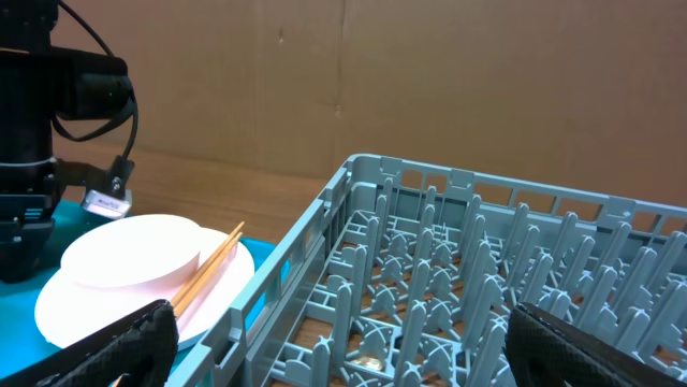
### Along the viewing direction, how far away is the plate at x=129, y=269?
30.1 centimeters.

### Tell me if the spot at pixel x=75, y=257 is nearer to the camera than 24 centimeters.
No.

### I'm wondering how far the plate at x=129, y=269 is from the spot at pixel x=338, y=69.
41.6 centimeters.

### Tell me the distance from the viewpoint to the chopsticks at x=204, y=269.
33.9 centimeters.

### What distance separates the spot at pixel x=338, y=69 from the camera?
56.4 centimeters.

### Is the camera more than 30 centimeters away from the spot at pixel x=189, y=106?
Yes.

